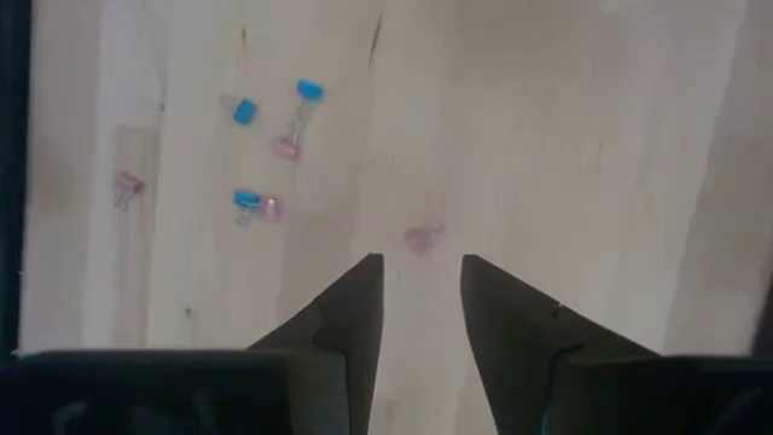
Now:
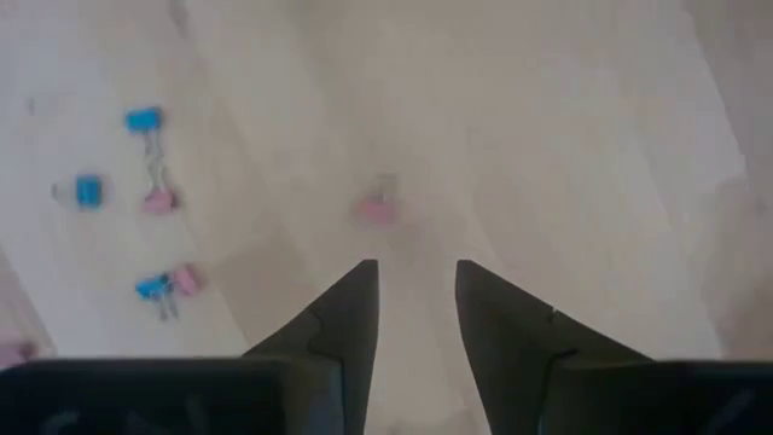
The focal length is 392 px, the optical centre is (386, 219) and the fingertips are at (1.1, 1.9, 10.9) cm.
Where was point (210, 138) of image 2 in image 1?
[344, 127]
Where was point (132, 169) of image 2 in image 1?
[281, 116]
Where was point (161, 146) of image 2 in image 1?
[310, 113]
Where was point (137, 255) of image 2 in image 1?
[249, 174]
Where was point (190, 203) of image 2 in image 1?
[304, 160]
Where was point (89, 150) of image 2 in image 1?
[262, 87]
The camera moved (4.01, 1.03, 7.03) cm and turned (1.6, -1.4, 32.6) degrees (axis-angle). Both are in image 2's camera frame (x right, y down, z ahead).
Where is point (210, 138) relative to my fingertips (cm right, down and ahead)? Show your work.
Same point in image 1: (344, 127)
Lens distortion: small
With the camera's turn undone = (344, 127) rotated by (-1.6, 1.4, -32.6) degrees = (314, 172)
Parallax in x = 314 − 210 = 104 px
Pixels from centre = 314 − 386 = -72 px
Depth = (focal length × move right − pixels from centre × move ahead) / parallax = (392 × 4.01 − (-72) × 7.03) / 104 = (1571.92 − (-506.16)) / 104 = 2078.08 / 104 = 20.0 cm
Right of the camera = (x − centre x) × depth / focal length = (210 − 386) × 20.0 / 392 = -9.0 cm
Down from the camera = (y − centre y) × depth / focal length = (138 − 219) × 20.0 / 392 = -4.1 cm
Offset = (right, down, depth) − fingertips = (-9.0, -4.1, 20.0) − (1.1, 1.9, 10.9) = (-10.1, -6.0, 9.1) cm
If I closed now, would that point be between the fingertips? no
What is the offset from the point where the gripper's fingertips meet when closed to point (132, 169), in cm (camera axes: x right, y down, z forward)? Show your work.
Same point in image 1: (281, 116)
Lens distortion: small
With the camera's turn undone = (281, 116) rotated by (-1.6, 1.4, -32.6) degrees = (256, 197)
Parallax in x = 256 − 132 = 124 px
Pixels from centre = 256 − 386 = -130 px
Depth = (focal length × move right − pixels from centre × move ahead) / parallax = (392 × 4.01 − (-130) × 7.03) / 124 = (1571.92 − (-913.9)) / 124 = 2485.82 / 124 = 20.0 cm
Right of the camera = (x − centre x) × depth / focal length = (132 − 386) × 20.0 / 392 = -13.0 cm
Down from the camera = (y − centre y) × depth / focal length = (169 − 219) × 20.0 / 392 = -2.6 cm
Offset = (right, down, depth) − fingertips = (-13.0, -2.6, 20.0) − (1.1, 1.9, 10.9) = (-14.1, -4.5, 9.1) cm
If I closed now, would that point be between the fingertips? no
